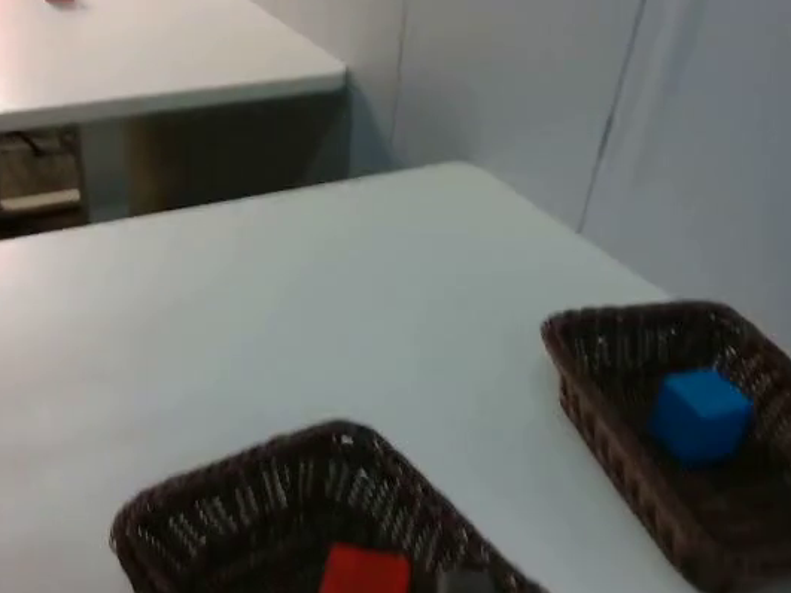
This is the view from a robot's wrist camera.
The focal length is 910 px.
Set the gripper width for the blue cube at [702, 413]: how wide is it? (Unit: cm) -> 6.8 cm.
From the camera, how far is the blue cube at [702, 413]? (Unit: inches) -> 26.6 in.
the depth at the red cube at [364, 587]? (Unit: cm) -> 52.1 cm.
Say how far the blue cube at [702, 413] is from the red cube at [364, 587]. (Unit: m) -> 0.306 m.
